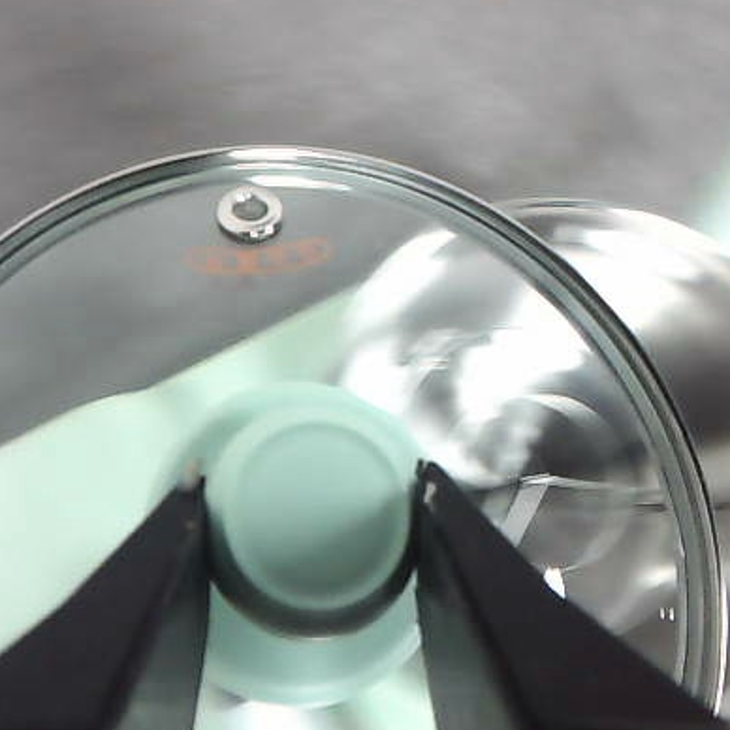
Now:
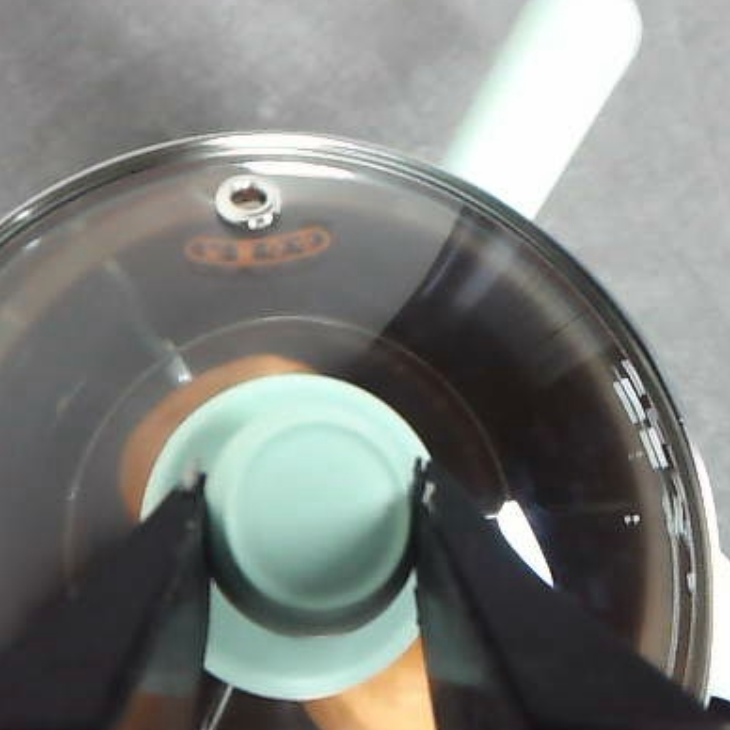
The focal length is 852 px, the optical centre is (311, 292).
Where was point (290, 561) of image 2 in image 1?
moved
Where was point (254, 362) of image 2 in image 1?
hidden
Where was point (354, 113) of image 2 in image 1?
[549, 182]
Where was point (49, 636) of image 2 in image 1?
on the gripper
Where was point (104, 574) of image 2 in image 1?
on the gripper
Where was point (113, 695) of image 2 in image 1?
on the gripper
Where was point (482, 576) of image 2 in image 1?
on the gripper
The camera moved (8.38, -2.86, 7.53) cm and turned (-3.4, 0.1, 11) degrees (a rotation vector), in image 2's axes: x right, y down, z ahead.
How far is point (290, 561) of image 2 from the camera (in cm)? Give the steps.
Same point in image 1: it moved, so can't triangulate
Depth ≈ 11.1 cm
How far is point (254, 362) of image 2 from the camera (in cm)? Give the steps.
Same point in image 1: hidden, so can't triangulate
Depth ≈ 18.7 cm
